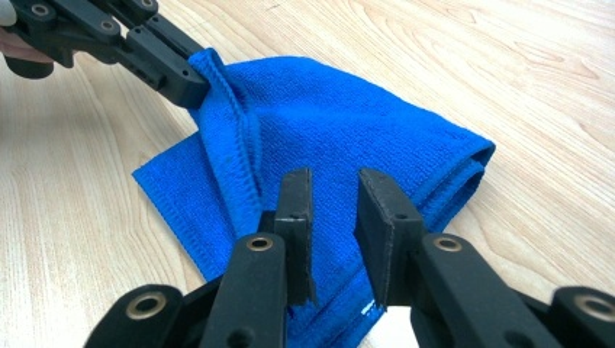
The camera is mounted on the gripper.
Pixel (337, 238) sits 14 cm from the camera.
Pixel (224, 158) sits 14 cm from the camera.
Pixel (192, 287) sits 15 cm from the camera.
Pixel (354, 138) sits 17 cm from the camera.
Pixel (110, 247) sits 17 cm from the camera.
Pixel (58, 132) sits 23 cm from the camera.
